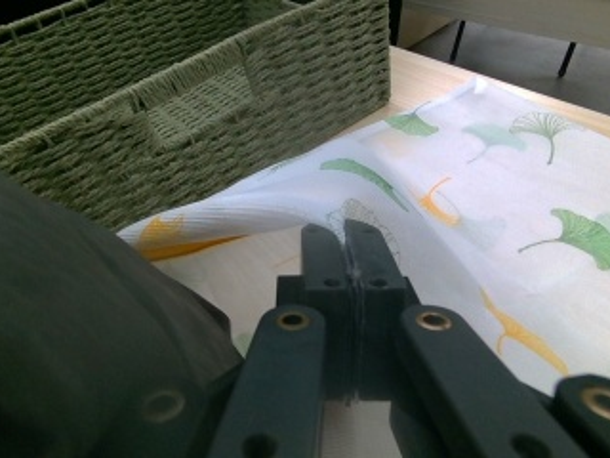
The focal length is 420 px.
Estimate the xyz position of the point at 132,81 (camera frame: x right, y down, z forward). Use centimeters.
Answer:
(-21.2, -18.1, 50.4)

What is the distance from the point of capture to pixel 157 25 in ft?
1.615

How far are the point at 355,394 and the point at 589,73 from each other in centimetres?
190.5

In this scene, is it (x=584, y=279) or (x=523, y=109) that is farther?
(x=523, y=109)

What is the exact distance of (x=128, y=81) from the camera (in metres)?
0.502

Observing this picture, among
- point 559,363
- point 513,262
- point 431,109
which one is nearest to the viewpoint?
point 559,363

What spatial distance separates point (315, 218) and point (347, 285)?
46mm

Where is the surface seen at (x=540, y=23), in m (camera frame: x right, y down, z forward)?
(0.736, -0.641, 1.292)

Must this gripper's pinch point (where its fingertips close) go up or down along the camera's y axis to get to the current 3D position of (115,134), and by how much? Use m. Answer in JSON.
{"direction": "up", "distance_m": 0.068}

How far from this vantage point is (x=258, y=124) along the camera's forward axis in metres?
0.334

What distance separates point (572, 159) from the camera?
1.066 ft

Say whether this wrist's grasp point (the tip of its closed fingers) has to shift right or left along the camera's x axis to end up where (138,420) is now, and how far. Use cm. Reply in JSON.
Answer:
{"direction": "left", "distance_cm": 2.8}

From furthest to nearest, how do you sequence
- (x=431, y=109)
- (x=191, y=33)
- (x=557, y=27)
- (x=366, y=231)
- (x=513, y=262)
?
(x=557, y=27)
(x=191, y=33)
(x=431, y=109)
(x=513, y=262)
(x=366, y=231)

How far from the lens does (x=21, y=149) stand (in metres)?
0.241

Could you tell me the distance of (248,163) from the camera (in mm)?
347

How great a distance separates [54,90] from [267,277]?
1.175 feet

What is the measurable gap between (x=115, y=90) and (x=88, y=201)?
27.5 cm

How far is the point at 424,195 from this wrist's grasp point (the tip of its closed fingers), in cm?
23.3

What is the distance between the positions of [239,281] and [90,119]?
0.141 m

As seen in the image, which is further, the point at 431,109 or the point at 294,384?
the point at 431,109

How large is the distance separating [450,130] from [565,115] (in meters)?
0.099

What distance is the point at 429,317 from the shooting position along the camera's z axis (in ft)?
0.236

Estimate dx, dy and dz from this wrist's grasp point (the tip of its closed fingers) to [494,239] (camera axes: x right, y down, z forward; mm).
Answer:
(123, 1, 174)

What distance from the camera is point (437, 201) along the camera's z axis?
319 mm

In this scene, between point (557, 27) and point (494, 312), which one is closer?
point (494, 312)

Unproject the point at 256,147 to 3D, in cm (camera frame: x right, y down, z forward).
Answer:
(-4.0, -6.7, 34.4)

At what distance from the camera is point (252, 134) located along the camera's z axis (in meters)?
0.336
